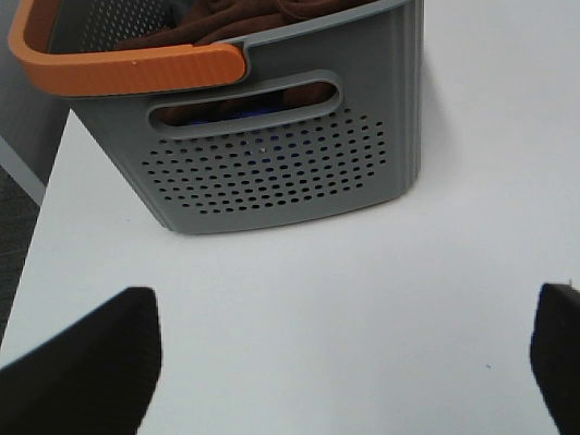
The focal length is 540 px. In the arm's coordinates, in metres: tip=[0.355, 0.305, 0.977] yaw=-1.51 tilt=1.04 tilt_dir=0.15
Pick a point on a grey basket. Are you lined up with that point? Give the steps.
Grey basket: at (272, 173)
Where the gripper would land if lowered vertically: below the image
Error right in the image: about -0.074 m
Error up in the image: about 0.195 m
Image right, in the arm's axes = (cos(yaw), sin(yaw)) = (cos(-1.51), sin(-1.51)) = (0.061, -0.998)
Image up, in the arm's axes = (-sin(yaw), cos(yaw)) = (0.998, 0.061)
Move = error right * image right + error up * image up = -0.074 * (0.061, -0.998) + 0.195 * (0.998, 0.061) = (0.190, 0.086) m
Goal = tip + move = (0.355, 0.305) + (0.190, 0.086) = (0.545, 0.391) m
Length of the move = sqrt(0.190^2 + 0.086^2) = 0.209 m
Lined up (within 0.02 m)? 0.209 >= 0.02, so no
